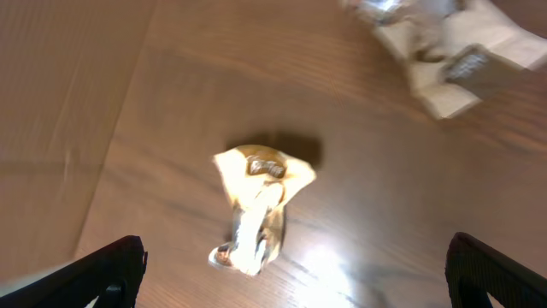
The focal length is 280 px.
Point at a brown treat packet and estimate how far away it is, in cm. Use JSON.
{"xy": [265, 175], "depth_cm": 39.2}
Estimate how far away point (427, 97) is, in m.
0.351
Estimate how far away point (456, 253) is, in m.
0.085
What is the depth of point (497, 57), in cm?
33.9
